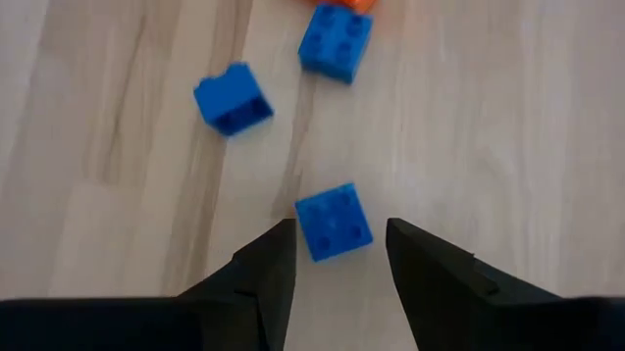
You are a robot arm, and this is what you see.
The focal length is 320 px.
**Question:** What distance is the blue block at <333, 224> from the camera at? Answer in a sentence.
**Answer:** The blue block at <333, 224> lies at roughly 15.4 centimeters from the camera.

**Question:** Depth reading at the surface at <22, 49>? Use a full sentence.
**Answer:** The distance between the camera and the surface at <22, 49> comes out to 21.1 centimeters.

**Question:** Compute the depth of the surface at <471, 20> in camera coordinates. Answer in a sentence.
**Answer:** From the viewpoint of this photo, the surface at <471, 20> is 18.4 centimeters away.

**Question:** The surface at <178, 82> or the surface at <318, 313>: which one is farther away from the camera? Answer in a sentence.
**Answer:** Between the surface at <318, 313> and the surface at <178, 82>, the one that lies farther from the camera is the surface at <178, 82>.

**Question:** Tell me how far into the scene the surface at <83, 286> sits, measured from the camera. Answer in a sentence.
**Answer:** Looking through the camera, the surface at <83, 286> is about 18.6 centimeters away.

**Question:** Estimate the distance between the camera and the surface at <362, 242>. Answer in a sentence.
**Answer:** Measured from the camera, the surface at <362, 242> is 15.3 centimeters away.

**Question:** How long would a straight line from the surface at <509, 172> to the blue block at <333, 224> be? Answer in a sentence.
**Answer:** The straight-line distance between the surface at <509, 172> and the blue block at <333, 224> is 10.2 centimeters.

